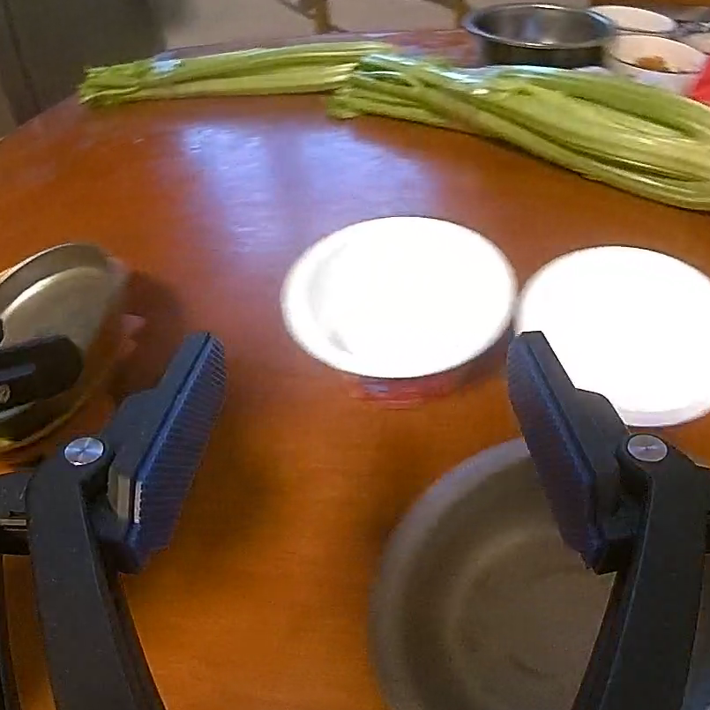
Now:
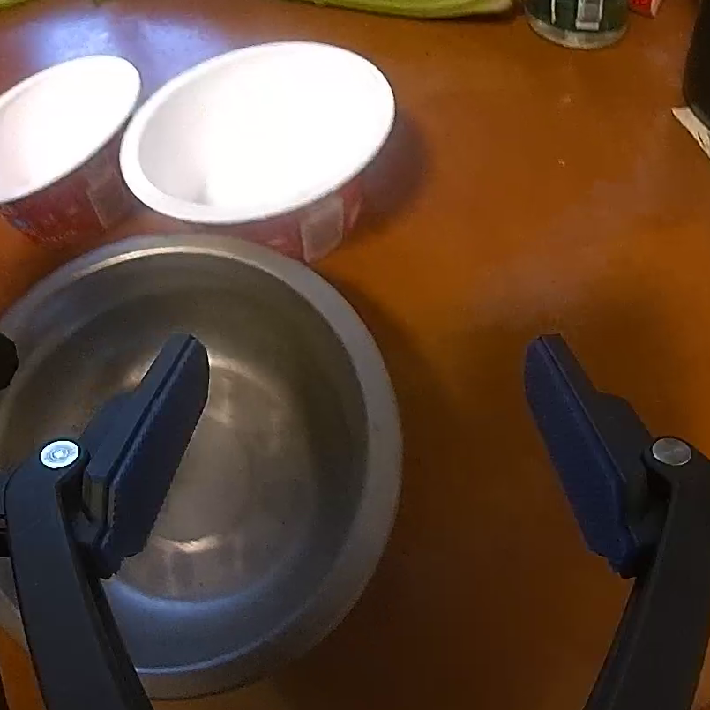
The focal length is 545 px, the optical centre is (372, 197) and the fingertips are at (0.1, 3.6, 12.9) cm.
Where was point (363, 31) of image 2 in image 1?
[632, 214]
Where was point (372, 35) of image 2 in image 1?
[641, 220]
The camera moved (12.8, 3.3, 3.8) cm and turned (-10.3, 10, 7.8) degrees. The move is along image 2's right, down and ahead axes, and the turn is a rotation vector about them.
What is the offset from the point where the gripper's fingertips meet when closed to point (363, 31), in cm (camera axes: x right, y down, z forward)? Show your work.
Match in image 1: (632, 214)
Lens distortion: too large to triangulate
Depth ≈ 35.3 cm
Right of the camera ≈ -0.6 cm
Down from the camera ≈ -11.2 cm
Offset = (right, down, depth) − fingertips = (-0.6, -11.2, 35.3) − (0.1, 3.6, 12.9) = (-0.7, -14.8, 22.4) cm
Between the fingers? no
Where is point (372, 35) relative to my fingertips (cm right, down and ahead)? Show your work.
Match in image 1: (641, 220)
Lens distortion: too large to triangulate
Depth ≈ 34.8 cm
Right of the camera ≈ 0.0 cm
Down from the camera ≈ -10.7 cm
Offset = (right, down, depth) − fingertips = (0.0, -10.7, 34.8) − (0.1, 3.6, 12.9) = (-0.1, -14.3, 21.9) cm
Between the fingers? no
